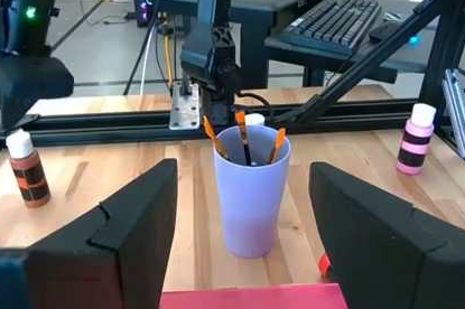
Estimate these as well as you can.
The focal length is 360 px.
What lateral offset separates the purple cup from the gripper's fingertips? No need to be exact.
27 mm to the right, approximately.
Am I supposed to move up or down in my camera frame to point at the purple cup?
Camera frame says down.
how much further forward from the jaw tips to the purple cup
No need to be exact.
Something like 202 mm.
